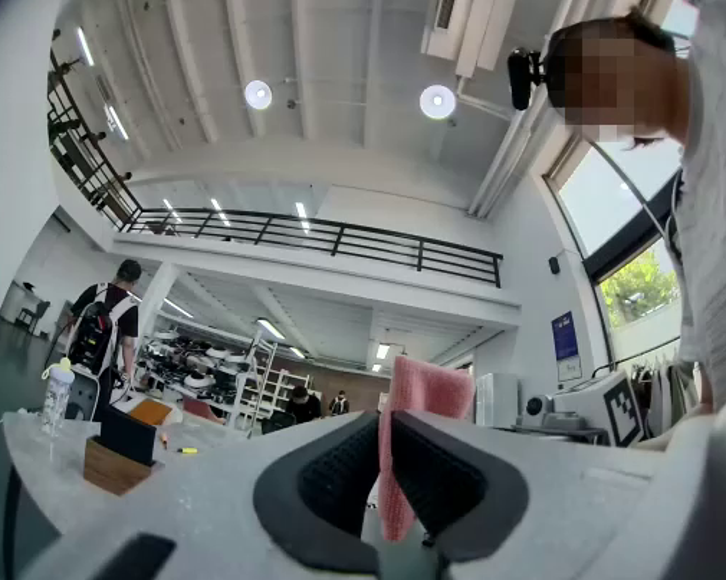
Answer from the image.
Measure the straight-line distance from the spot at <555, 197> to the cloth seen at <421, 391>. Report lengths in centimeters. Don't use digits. Three hundred seventy-eight centimetres.
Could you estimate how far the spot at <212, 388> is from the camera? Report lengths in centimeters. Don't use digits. Two hundred twenty-nine centimetres.
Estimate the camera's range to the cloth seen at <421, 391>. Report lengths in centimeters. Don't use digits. Twelve centimetres.
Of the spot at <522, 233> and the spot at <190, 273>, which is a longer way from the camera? The spot at <190, 273>.
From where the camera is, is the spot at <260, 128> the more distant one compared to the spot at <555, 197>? Yep.
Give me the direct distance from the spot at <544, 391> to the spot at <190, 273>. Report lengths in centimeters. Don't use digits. Six hundred three centimetres.
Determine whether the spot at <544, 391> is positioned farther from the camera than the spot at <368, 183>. Nope.
